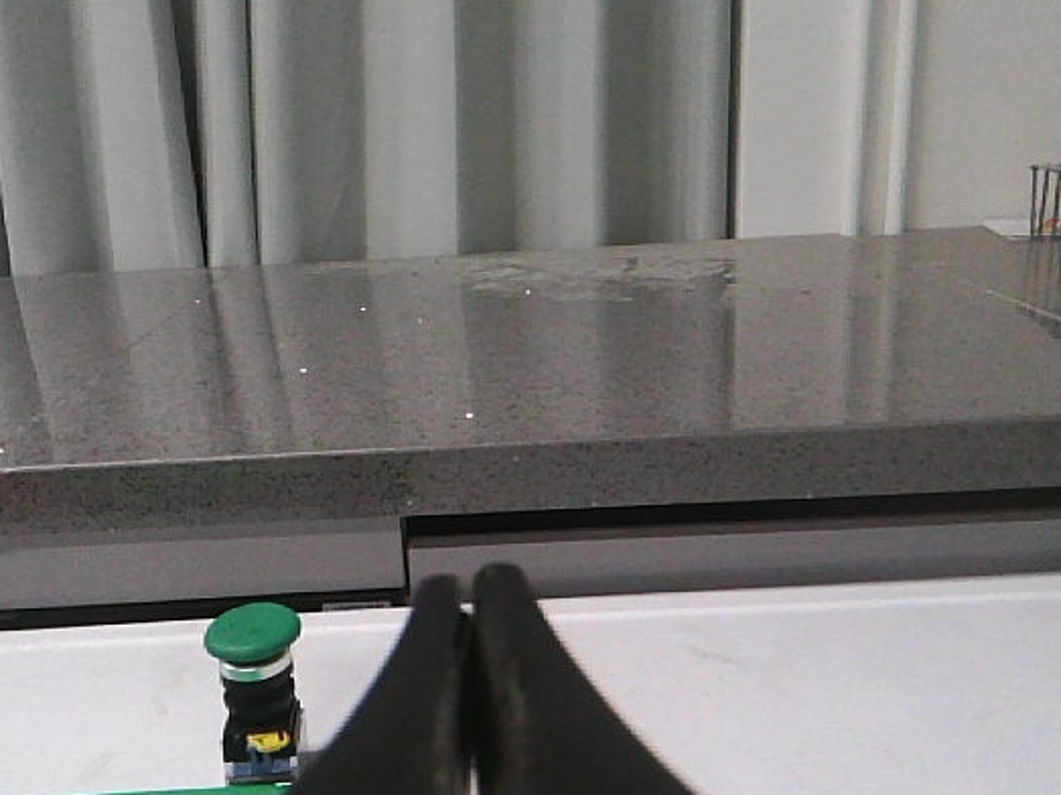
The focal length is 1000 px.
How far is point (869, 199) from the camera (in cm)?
111.6
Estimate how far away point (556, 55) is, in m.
1.089
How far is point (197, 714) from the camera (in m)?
0.478
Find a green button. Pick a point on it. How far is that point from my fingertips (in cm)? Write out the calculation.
Where the fingertips would meet: pixel (485, 648), depth ≈ 11.7 cm
Green button: pixel (248, 635), depth ≈ 39.9 cm
Ahead = object depth - fingertip depth = 39.9 - 11.7 = 28.2 cm
Right of the fingertips ≈ -8.7 cm
Down from the fingertips ≈ 7.2 cm
Straight-line distance = √(ahead² + right² + down²) = √(28.2² + (-8.7)² + 7.2²) = 30.4 cm
